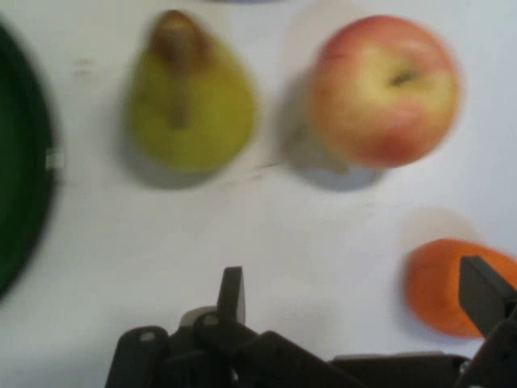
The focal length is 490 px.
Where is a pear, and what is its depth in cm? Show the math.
Location: (192, 107)
Opposite edges: (164, 164), (220, 41)
Size in the image = √((220 - 164)² + (164 - 41)²) = 135 px
Real size ≈ 6.9 cm
Depth = focal length × real size / size in the image = 490 × 6.9 / 135 = 25.0 cm
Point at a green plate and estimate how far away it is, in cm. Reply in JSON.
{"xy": [27, 174], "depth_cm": 27.7}
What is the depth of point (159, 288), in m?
0.289
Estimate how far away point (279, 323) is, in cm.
29.5
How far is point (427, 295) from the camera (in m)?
0.275
